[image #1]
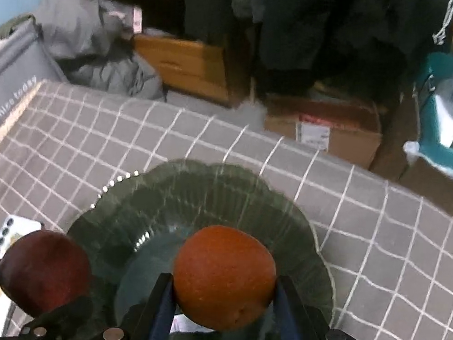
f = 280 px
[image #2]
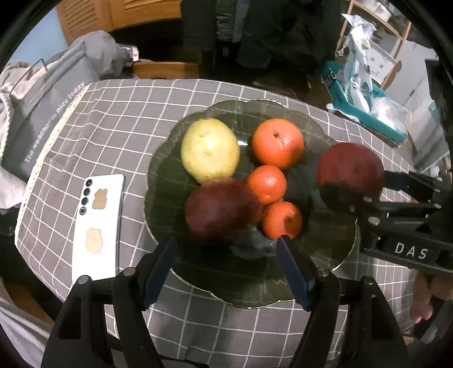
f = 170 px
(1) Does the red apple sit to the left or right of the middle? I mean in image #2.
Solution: Right.
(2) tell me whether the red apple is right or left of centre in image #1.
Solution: Left.
